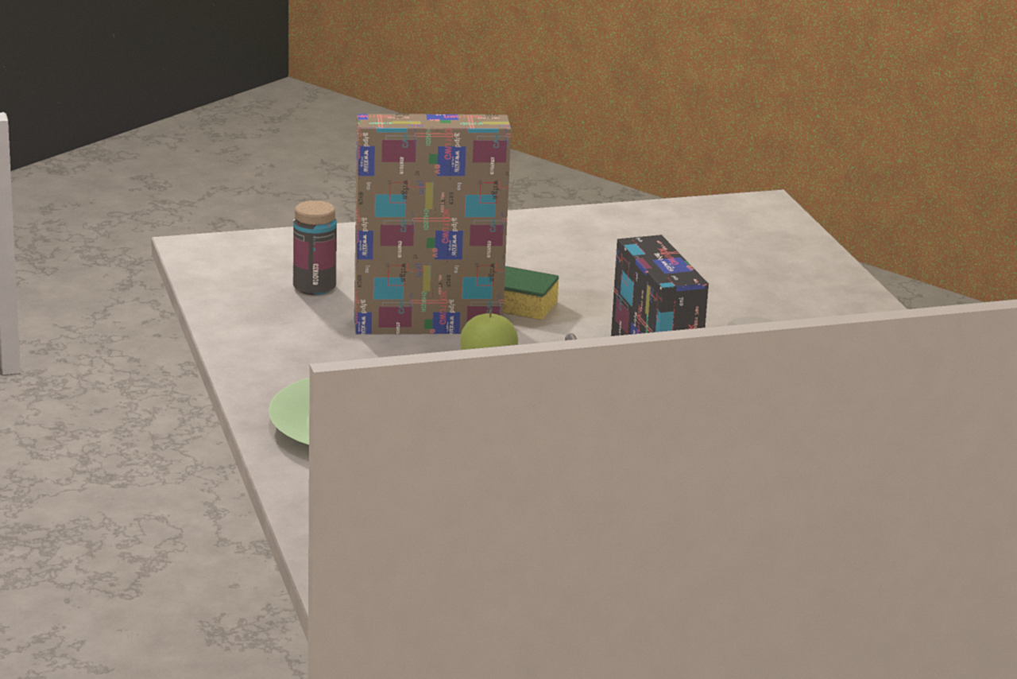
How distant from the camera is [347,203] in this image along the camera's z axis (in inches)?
226.20

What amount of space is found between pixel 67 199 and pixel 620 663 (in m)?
3.274

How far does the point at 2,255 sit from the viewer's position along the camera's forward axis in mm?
4746

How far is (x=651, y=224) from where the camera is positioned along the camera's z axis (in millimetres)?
3704

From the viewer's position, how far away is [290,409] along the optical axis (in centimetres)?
307.6

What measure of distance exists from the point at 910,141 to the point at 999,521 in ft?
8.792

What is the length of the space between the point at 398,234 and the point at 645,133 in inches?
103.93

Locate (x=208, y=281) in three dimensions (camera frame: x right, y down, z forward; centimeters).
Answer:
(-42.4, -8.1, 344.8)

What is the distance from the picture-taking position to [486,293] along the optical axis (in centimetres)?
330.2

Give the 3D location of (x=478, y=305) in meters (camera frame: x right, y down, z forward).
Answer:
(-0.040, -0.046, 3.309)

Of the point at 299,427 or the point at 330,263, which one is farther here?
the point at 330,263

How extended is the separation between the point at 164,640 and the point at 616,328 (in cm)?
122.8

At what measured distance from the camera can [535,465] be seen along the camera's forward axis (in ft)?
8.436

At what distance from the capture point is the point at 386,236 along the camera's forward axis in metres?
3.252

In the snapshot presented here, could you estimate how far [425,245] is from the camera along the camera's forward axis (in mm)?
3263

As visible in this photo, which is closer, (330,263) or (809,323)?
(809,323)

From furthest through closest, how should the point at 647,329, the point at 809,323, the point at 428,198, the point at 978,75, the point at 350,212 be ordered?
1. the point at 350,212
2. the point at 978,75
3. the point at 428,198
4. the point at 647,329
5. the point at 809,323
